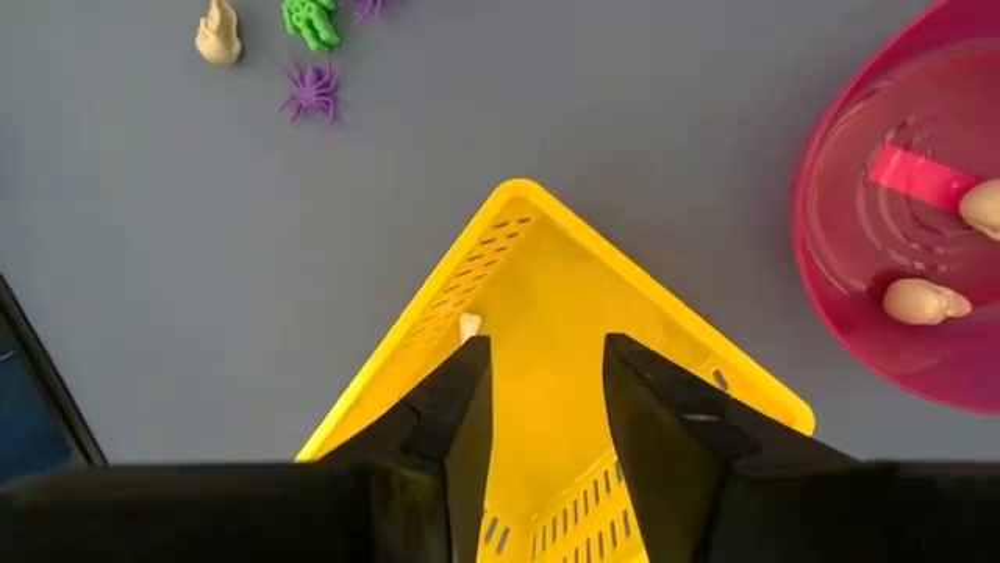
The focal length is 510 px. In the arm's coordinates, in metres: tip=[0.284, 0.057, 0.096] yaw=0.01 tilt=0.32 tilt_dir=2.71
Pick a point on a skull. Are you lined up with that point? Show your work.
Skull: at (916, 301)
Where the gripper would land: (597, 274)
Gap right in the picture ~ 0.103 m
Gap up in the picture ~ -0.001 m
Picture right, in the arm's axes = (cos(yaw), sin(yaw)) = (cos(0.01), sin(0.01)) = (1.000, 0.010)
Picture up, in the arm's axes = (-sin(yaw), cos(yaw)) = (-0.010, 1.000)
Move = gap right * picture right + gap up * picture up = 0.103 * (1.000, 0.010) + (-0.001) * (-0.010, 1.000) = (0.103, 0.000) m
New position = tip + move = (0.284, 0.057) + (0.103, 0.000) = (0.387, 0.057) m
Length of the move = sqrt(0.103**2 + 0.000**2) = 0.103 m
Lined up (within 0.02 m)? 0.103 >= 0.02, so no
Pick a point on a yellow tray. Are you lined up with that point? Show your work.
Yellow tray: at (538, 313)
Where the gripper would land: (597, 274)
Gap right in the picture ~ -0.023 m
Gap up in the picture ~ -0.018 m
Picture right, in the arm's axes = (cos(yaw), sin(yaw)) = (cos(0.01), sin(0.01)) = (1.000, 0.010)
Picture up, in the arm's axes = (-sin(yaw), cos(yaw)) = (-0.010, 1.000)
Move = gap right * picture right + gap up * picture up = -0.023 * (1.000, 0.010) + (-0.018) * (-0.010, 1.000) = (-0.023, -0.018) m
New position = tip + move = (0.284, 0.057) + (-0.023, -0.018) = (0.261, 0.039) m
Length of the move = sqrt((-0.023)**2 + (-0.018)**2) = 0.029 m
Lined up (within 0.02 m)? 0.029 >= 0.02, so no
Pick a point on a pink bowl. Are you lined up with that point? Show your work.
Pink bowl: at (846, 186)
Where the gripper would land: (597, 274)
Gap right in the picture ~ 0.081 m
Gap up in the picture ~ 0.034 m
Picture right, in the arm's axes = (cos(yaw), sin(yaw)) = (cos(0.01), sin(0.01)) = (1.000, 0.010)
Picture up, in the arm's axes = (-sin(yaw), cos(yaw)) = (-0.010, 1.000)
Move = gap right * picture right + gap up * picture up = 0.081 * (1.000, 0.010) + 0.034 * (-0.010, 1.000) = (0.081, 0.035) m
New position = tip + move = (0.284, 0.057) + (0.081, 0.035) = (0.365, 0.092) m
Length of the move = sqrt(0.081**2 + 0.035**2) = 0.088 m
Lined up (within 0.02 m)? 0.088 >= 0.02, so no
